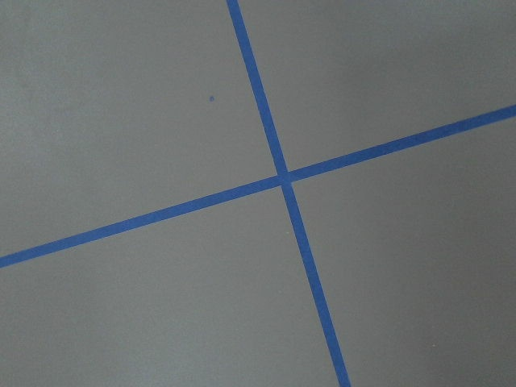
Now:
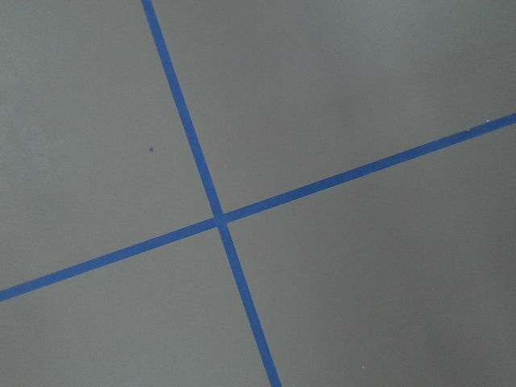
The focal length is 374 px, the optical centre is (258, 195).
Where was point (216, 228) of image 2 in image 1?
[279, 187]
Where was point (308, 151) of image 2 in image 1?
[386, 105]
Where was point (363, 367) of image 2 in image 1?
[432, 344]
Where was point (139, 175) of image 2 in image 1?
[199, 126]
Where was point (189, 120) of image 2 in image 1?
[254, 67]
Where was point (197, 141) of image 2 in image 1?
[262, 90]
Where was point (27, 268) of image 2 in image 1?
[79, 220]
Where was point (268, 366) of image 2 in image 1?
[328, 336]
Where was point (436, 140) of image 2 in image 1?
out of view
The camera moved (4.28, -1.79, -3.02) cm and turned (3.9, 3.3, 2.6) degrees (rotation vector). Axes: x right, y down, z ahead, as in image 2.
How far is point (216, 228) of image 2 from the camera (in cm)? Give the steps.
Match in image 1: (279, 187)
Lens distortion: small
Without the rotation = (279, 187) rotated by (-3.9, -3.3, -2.6) degrees = (258, 212)
Parallax in x = 258 − 216 = 42 px
Pixels from centre = 258 − 258 = 0 px
Depth = (focal length × move right − pixels from centre × move ahead) / parallax = (374 × 4.28 − 0 × (-3.02)) / 42 = (1600.72 − 0) / 42 = 1600.72 / 42 = 38.1 cm
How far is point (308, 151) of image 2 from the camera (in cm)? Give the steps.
Match in image 1: (386, 105)
Lens distortion: small
Without the rotation = (386, 105) rotated by (-3.9, -3.3, -2.6) degrees = (357, 128)
Parallax in x = 357 − 308 = 49 px
Pixels from centre = 357 − 258 = 99 px
Depth = (focal length × move right − pixels from centre × move ahead) / parallax = (374 × 4.28 − 99 × (-3.02)) / 49 = (1600.72 − (-298.98)) / 49 = 1899.7 / 49 = 38.8 cm
